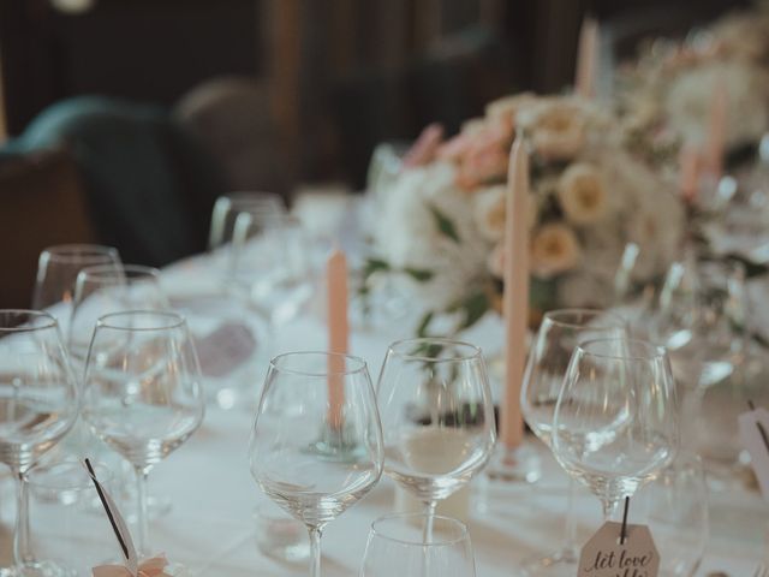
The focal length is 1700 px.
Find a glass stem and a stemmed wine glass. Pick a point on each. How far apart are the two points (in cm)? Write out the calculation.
Glass stem: pixel (22, 523), depth ≈ 132.3 cm
Stemmed wine glass: pixel (143, 392), depth ≈ 138.9 cm
Difference in the image plane ≈ 13.0 cm
Depth difference = 138.9 − 132.3 = 6.6 cm
Distance = √(difference in the image plane² + depth difference²) = √(13.0² + 6.6²) = 14.6 cm
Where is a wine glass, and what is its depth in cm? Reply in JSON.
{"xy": [549, 388], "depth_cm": 145.8}
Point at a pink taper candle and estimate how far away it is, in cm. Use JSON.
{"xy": [514, 293], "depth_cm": 158.9}
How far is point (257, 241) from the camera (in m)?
1.912
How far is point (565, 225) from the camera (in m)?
1.863
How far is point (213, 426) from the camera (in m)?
1.726
